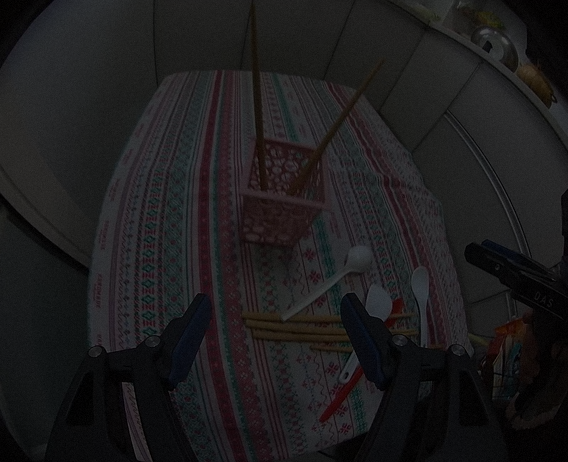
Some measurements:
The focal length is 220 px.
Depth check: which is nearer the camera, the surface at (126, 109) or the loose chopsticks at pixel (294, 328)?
the loose chopsticks at pixel (294, 328)
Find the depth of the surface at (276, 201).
approx. 17.7cm
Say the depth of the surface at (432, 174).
approx. 75.9cm
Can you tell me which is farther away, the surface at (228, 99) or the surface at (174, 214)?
the surface at (228, 99)
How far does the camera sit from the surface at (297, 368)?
approx. 20.8cm
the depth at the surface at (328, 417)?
approx. 18.3cm
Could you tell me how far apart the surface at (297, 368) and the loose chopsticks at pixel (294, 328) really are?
approx. 4.8cm
